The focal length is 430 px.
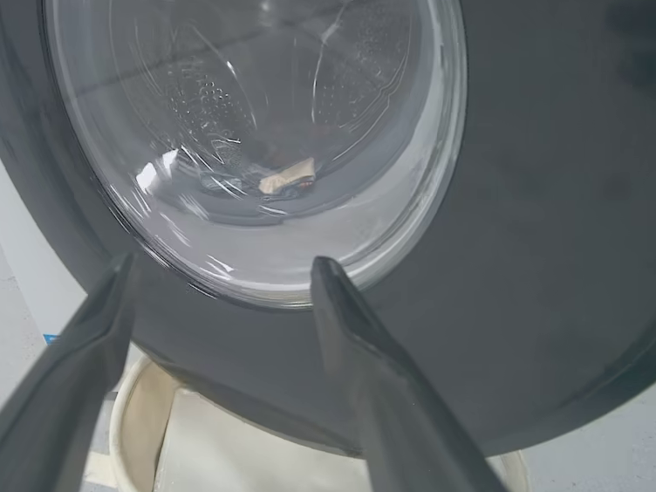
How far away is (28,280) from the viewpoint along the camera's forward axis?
464 mm

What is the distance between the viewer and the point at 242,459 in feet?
1.58

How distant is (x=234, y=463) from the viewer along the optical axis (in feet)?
1.55

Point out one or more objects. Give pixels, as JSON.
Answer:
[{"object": "clothes", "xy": [281, 178]}]

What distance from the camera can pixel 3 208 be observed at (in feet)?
1.32

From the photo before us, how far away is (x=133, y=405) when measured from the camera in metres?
0.40

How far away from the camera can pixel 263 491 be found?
18.41 inches

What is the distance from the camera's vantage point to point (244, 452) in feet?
1.60

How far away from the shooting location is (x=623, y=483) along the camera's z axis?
2.005 feet
